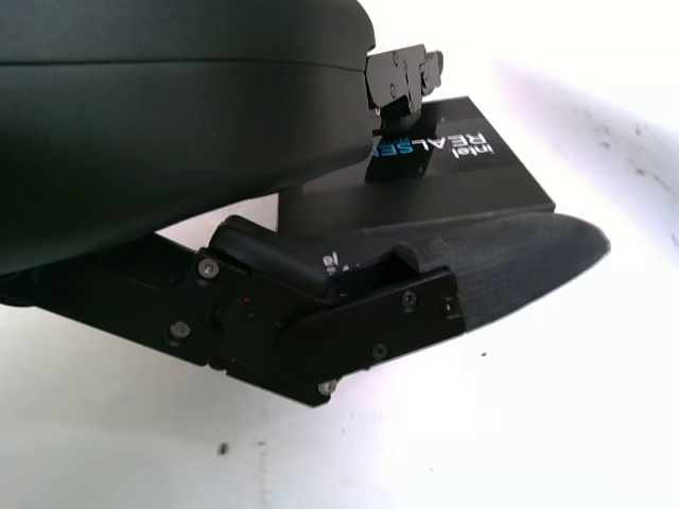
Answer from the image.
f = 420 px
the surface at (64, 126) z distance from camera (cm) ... 4.6
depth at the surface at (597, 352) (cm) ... 15.3
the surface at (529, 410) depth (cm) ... 14.1
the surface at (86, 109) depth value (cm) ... 4.7
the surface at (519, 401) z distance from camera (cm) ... 14.4
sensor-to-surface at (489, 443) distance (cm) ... 13.6
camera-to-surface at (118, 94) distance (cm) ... 4.9
